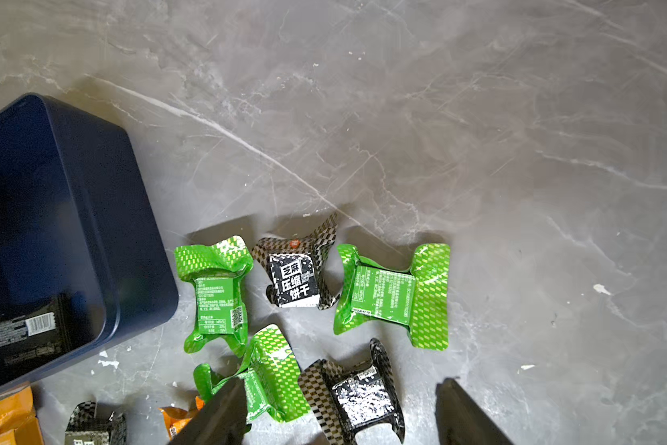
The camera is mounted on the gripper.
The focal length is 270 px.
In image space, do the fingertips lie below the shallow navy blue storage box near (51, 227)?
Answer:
yes
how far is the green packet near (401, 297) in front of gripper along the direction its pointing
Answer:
~8.9 cm
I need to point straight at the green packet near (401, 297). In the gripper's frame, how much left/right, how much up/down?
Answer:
right 4.6 cm / down 3.1 cm
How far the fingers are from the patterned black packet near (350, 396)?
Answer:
~11.4 cm
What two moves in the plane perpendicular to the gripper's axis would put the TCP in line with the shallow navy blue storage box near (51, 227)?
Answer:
left 28.5 cm / down 2.4 cm
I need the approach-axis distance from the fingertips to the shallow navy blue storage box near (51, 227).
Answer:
~18.1 cm
